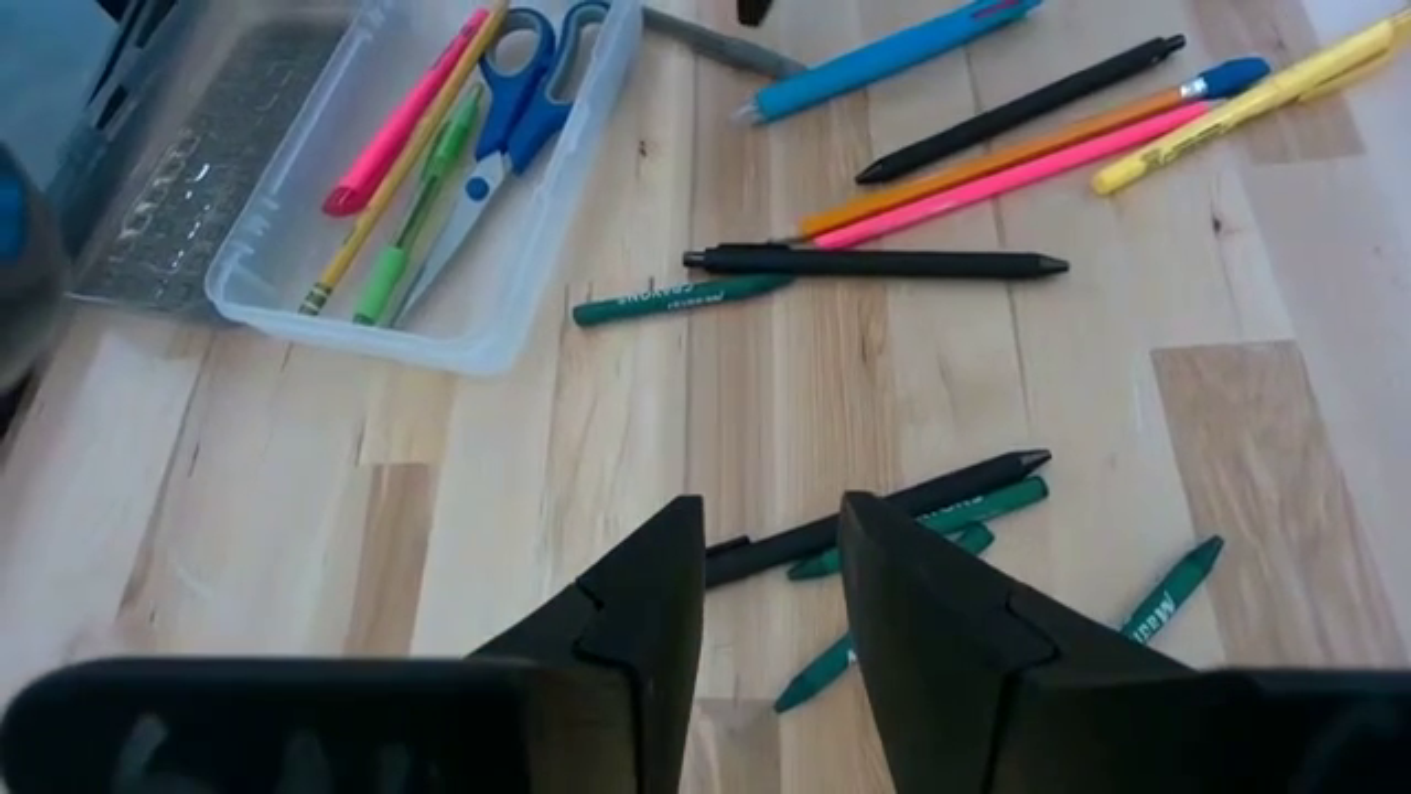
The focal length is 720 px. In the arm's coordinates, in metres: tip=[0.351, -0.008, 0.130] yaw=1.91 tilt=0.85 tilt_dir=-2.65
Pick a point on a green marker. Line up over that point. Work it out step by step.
Green marker: at (1006, 499)
Going straight down, the gripper lands at: (815, 658)
Offset right in the picture ≈ 0.065 m
Offset up in the picture ≈ 0.046 m
Picture right, in the arm's axes = (cos(yaw), sin(yaw)) = (cos(1.91), sin(1.91)) = (-0.333, 0.943)
Picture up, in the arm's axes = (-sin(yaw), cos(yaw)) = (-0.943, -0.333)
Move = offset right × picture right + offset up × picture up = 0.065 × (-0.333, 0.943) + 0.046 × (-0.943, -0.333) = (-0.065, 0.046) m
New position = tip + move = (0.351, -0.008) + (-0.065, 0.046) = (0.286, 0.038) m
Distance to move = √((-0.065)² + 0.046²) = 0.080 m
Lined up before moving (within 0.02 m)? 0.080 ≥ 0.02, so no
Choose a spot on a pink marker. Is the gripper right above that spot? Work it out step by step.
Pink marker: at (938, 206)
Going straight down, the gripper lands at: (815, 658)
Offset right in the picture ≈ 0.060 m
Offset up in the picture ≈ 0.165 m
Picture right, in the arm's axes = (cos(yaw), sin(yaw)) = (cos(1.91), sin(1.91)) = (-0.333, 0.943)
Picture up, in the arm's axes = (-sin(yaw), cos(yaw)) = (-0.943, -0.333)
Move = offset right × picture right + offset up × picture up = 0.060 × (-0.333, 0.943) + 0.165 × (-0.943, -0.333) = (-0.176, 0.002) m
New position = tip + move = (0.351, -0.008) + (-0.176, 0.002) = (0.175, -0.006) m
Distance to move = √((-0.176)² + 0.002²) = 0.176 m
Lined up (within 0.02 m)? 0.176 ≥ 0.02, so no
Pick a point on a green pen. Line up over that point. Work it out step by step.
Green pen: at (453, 135)
Going straight down, the gripper lands at: (815, 658)
Offset right in the picture ≈ -0.149 m
Offset up in the picture ≈ 0.231 m
Picture right, in the arm's axes = (cos(yaw), sin(yaw)) = (cos(1.91), sin(1.91)) = (-0.333, 0.943)
Picture up, in the arm's axes = (-sin(yaw), cos(yaw)) = (-0.943, -0.333)
Move = offset right × picture right + offset up × picture up = -0.149 × (-0.333, 0.943) + 0.231 × (-0.943, -0.333) = (-0.168, -0.217) m
New position = tip + move = (0.351, -0.008) + (-0.168, -0.217) = (0.183, -0.225) m
Distance to move = √((-0.168)² + (-0.217)²) = 0.274 m
Lined up before moving (within 0.02 m)? 0.274 ≥ 0.02, so no
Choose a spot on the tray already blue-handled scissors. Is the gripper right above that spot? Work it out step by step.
Tray already blue-handled scissors: at (532, 102)
Going straight down, the gripper lands at: (815, 658)
Offset right in the picture ≈ -0.112 m
Offset up in the picture ≈ 0.245 m
Picture right, in the arm's axes = (cos(yaw), sin(yaw)) = (cos(1.91), sin(1.91)) = (-0.333, 0.943)
Picture up, in the arm's axes = (-sin(yaw), cos(yaw)) = (-0.943, -0.333)
Move = offset right × picture right + offset up × picture up = -0.112 × (-0.333, 0.943) + 0.245 × (-0.943, -0.333) = (-0.194, -0.187) m
New position = tip + move = (0.351, -0.008) + (-0.194, -0.187) = (0.157, -0.195) m
Distance to move = √((-0.194)² + (-0.187)²) = 0.269 m
Lined up (within 0.02 m)? 0.269 ≥ 0.02, so no
